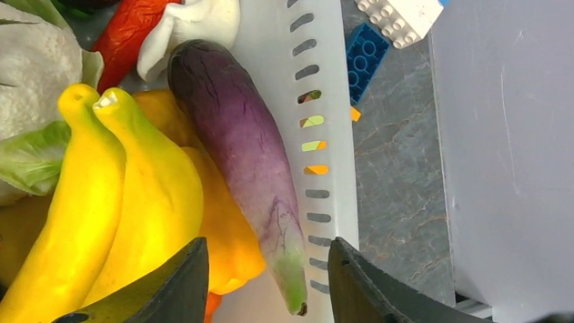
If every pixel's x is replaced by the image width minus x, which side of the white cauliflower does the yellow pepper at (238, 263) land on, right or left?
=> left
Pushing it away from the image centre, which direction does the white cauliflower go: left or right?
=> left
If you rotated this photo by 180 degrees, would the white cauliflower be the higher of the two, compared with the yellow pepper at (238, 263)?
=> no
